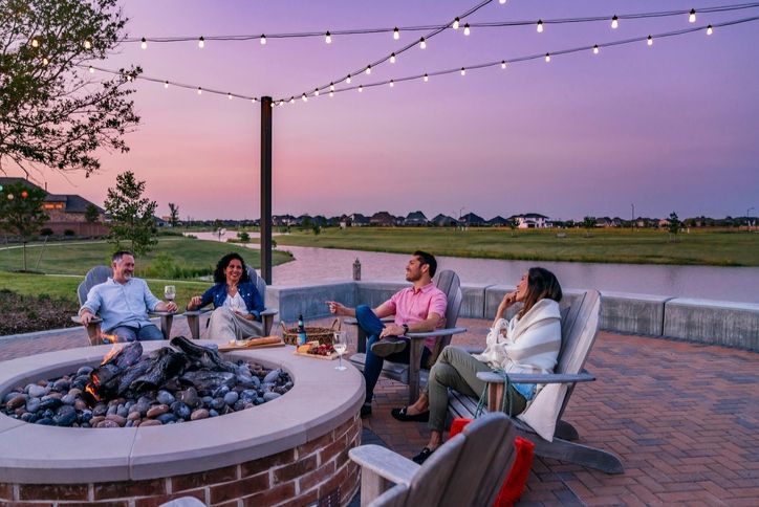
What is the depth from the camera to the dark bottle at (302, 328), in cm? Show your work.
Opposite edges: (301, 314), (301, 346)
True size across the view ≈ 24.4 cm
Size in pixels = 346 - 314 = 32 px
Focal length ≈ 530 px
Depth = focal length * true size / size in pixels = 530 * 24.4 / 32 = 404.1 cm
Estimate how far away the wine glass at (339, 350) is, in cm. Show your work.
Opposite edges: (340, 331), (340, 370)
True size across the view ≈ 25.3 cm
Size in pixels = 370 - 331 = 39 px
Depth = focal length * true size / size in pixels = 530 * 25.3 / 39 = 343.8 cm
